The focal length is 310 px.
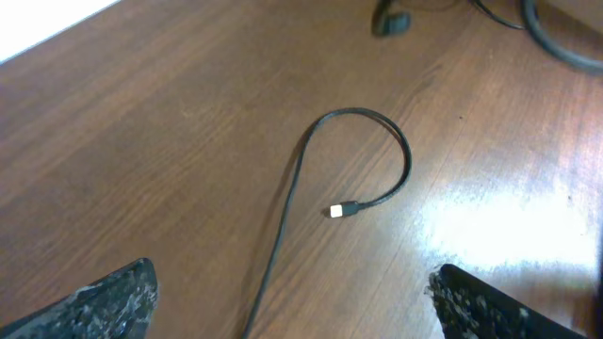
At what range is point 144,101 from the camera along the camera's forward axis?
36.2 centimetres

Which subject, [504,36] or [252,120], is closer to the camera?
[252,120]

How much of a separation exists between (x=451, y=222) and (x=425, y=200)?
41 millimetres

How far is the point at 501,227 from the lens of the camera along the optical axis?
1.252ft

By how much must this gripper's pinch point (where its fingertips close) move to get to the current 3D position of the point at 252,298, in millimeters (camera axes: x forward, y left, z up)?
(198, 46, -90)

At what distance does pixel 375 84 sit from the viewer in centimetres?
44.6

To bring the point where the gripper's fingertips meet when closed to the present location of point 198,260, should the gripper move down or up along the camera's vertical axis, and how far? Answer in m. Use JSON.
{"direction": "down", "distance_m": 0.055}

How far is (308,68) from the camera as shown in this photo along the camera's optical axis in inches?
17.12

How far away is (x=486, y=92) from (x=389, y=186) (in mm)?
261

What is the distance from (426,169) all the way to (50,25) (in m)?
0.50

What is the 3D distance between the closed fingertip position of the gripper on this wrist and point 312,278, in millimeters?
230

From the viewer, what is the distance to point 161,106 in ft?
1.19

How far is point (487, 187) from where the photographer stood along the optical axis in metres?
0.40

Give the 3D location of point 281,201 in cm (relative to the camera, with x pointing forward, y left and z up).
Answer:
(34.1, 2.3, -3.4)

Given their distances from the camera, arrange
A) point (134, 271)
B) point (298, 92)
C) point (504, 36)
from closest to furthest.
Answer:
point (134, 271)
point (298, 92)
point (504, 36)

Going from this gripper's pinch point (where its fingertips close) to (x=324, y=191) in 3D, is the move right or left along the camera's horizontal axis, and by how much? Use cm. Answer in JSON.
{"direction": "right", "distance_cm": 2.7}

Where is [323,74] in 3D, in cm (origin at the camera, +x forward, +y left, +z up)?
(43.5, -3.1, 13.5)

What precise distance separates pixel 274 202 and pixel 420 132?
9.04 inches

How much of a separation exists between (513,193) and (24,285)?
1.807 feet

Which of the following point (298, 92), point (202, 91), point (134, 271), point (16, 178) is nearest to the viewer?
point (134, 271)

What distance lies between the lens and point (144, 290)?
8.7cm

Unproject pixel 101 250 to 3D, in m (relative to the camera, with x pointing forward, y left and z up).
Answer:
(0.286, 0.189, -0.075)

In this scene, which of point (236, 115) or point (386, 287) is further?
point (236, 115)

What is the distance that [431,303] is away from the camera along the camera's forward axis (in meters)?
0.32

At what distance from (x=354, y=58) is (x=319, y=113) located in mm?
123

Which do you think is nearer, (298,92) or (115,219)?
(115,219)

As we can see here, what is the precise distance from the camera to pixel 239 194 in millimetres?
335
